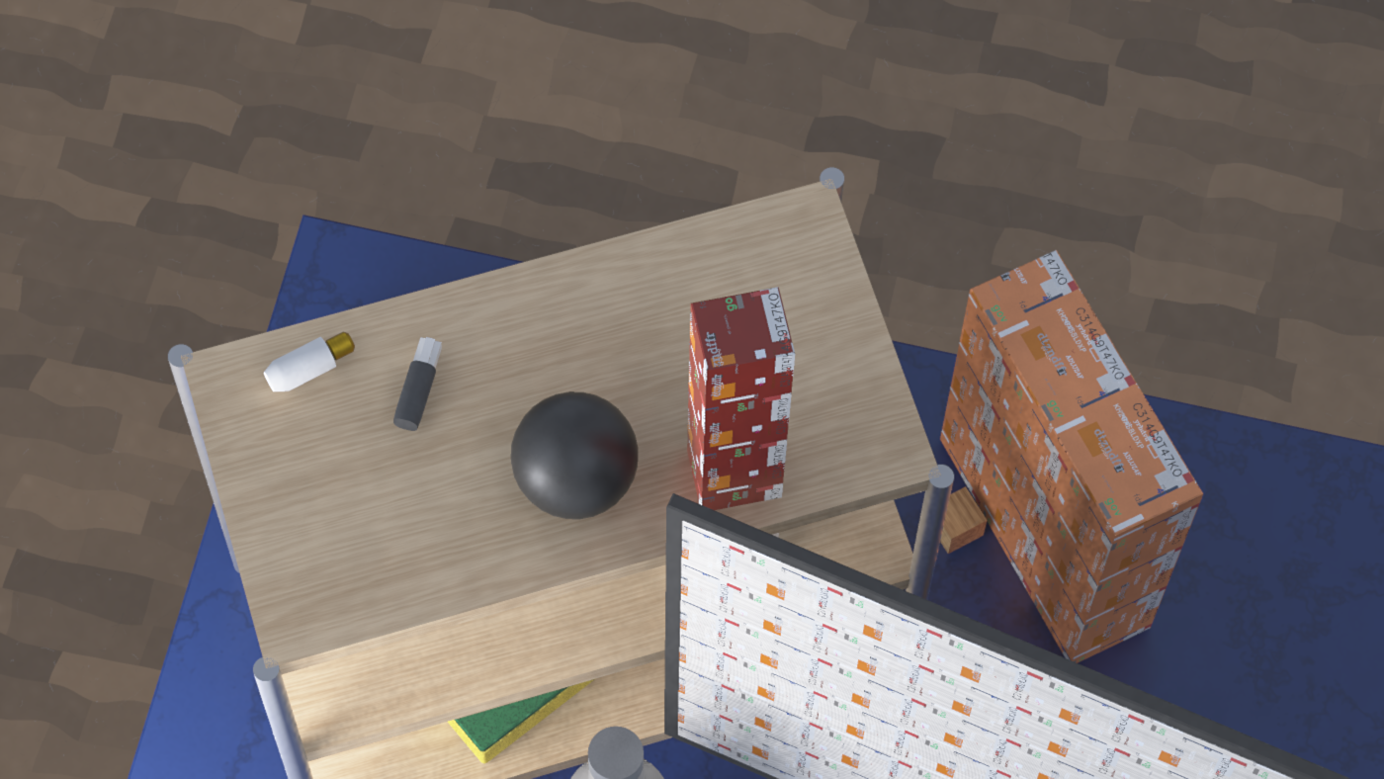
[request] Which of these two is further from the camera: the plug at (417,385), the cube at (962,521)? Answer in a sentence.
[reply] Of the plug at (417,385) and the cube at (962,521), the one sitting further away is the cube.
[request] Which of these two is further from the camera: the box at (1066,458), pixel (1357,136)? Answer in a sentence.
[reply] Of the box at (1066,458) and pixel (1357,136), the one sitting further away is pixel (1357,136).
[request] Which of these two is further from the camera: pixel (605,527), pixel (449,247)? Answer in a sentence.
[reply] Of pixel (605,527) and pixel (449,247), the one sitting further away is pixel (449,247).
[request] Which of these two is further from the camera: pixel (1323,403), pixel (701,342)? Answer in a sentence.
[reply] Of pixel (1323,403) and pixel (701,342), the one sitting further away is pixel (1323,403).
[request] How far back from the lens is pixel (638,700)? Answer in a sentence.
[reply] Seen from the camera, pixel (638,700) lies at a depth of 2.07 m.
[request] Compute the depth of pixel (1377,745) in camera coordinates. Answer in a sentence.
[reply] Pixel (1377,745) is at a depth of 2.07 m.
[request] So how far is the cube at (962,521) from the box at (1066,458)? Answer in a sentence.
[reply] Taking depth into account, the cube at (962,521) and the box at (1066,458) are 0.20 m apart.
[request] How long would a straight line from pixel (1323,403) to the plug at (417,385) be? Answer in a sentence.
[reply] As the crow flies, pixel (1323,403) to the plug at (417,385) is 1.52 m.
